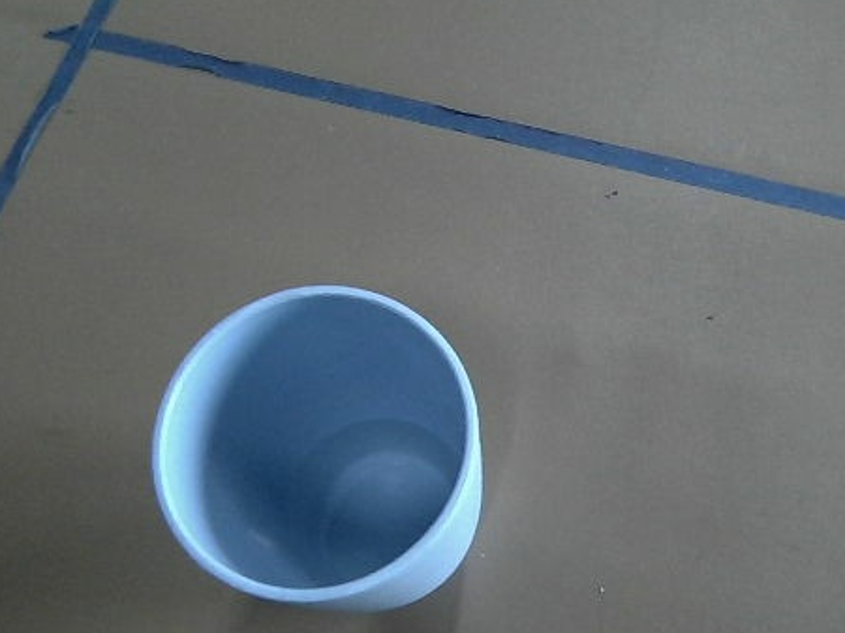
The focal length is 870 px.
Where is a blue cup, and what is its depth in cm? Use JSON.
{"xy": [318, 476], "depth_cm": 30.2}
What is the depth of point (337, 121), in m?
0.361
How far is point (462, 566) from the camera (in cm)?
30.4
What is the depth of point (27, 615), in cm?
30.3
